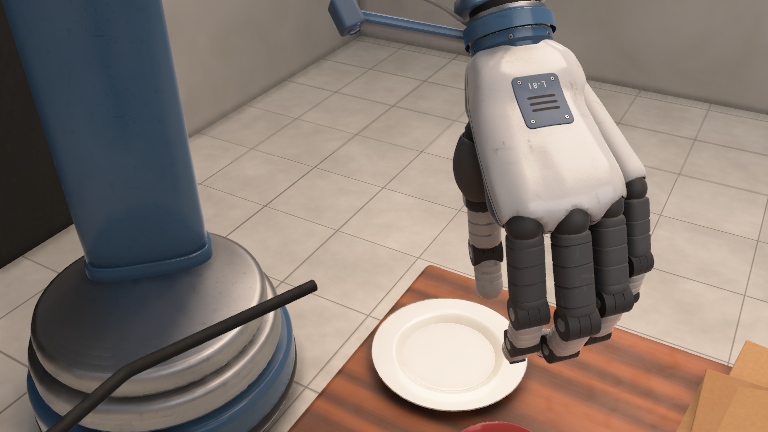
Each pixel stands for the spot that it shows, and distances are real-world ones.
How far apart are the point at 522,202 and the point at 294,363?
4.524 feet

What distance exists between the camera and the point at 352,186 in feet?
8.293

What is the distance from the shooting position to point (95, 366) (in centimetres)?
141.9

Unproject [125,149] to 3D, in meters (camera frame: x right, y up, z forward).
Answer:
(-0.540, 0.139, 1.466)

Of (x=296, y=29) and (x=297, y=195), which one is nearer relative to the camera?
(x=297, y=195)

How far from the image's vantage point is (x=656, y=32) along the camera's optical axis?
300.2 cm

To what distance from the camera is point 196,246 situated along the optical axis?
165.9 cm

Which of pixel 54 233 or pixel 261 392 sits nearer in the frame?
pixel 261 392

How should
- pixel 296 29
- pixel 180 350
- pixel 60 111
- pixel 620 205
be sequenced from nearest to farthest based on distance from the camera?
pixel 620 205
pixel 180 350
pixel 60 111
pixel 296 29

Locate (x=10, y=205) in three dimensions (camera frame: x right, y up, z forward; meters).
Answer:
(-1.137, 0.032, 2.135)

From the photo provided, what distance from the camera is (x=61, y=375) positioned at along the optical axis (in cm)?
142.9

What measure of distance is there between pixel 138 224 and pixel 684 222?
1.709 m

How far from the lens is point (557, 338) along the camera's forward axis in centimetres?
47.3

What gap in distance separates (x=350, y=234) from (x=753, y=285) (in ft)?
4.000

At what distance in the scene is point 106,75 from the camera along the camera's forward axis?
1371mm

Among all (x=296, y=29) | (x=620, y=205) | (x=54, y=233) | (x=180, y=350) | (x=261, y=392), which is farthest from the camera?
(x=296, y=29)

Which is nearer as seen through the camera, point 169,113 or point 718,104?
point 169,113

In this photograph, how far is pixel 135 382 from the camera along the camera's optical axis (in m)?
1.402

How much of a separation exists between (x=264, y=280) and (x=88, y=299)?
1.293ft

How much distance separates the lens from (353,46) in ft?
12.000

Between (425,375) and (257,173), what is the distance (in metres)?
1.922

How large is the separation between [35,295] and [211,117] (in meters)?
1.124

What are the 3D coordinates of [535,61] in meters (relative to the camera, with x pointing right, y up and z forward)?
(0.103, 0.105, 0.476)
